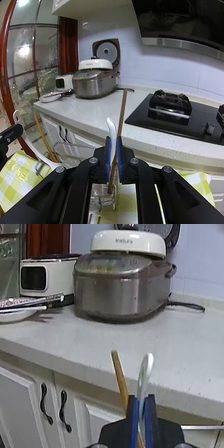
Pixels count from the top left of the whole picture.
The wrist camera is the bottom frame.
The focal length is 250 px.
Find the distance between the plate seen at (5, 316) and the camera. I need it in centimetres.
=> 67.5 centimetres.
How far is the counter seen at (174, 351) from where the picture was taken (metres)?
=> 0.514 metres.
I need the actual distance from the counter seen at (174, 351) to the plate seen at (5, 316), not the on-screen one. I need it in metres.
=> 0.484 metres.
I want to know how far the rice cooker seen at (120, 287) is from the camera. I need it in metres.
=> 0.628 metres.
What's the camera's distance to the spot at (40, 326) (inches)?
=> 26.1 inches.
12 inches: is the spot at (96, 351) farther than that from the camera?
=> Yes.
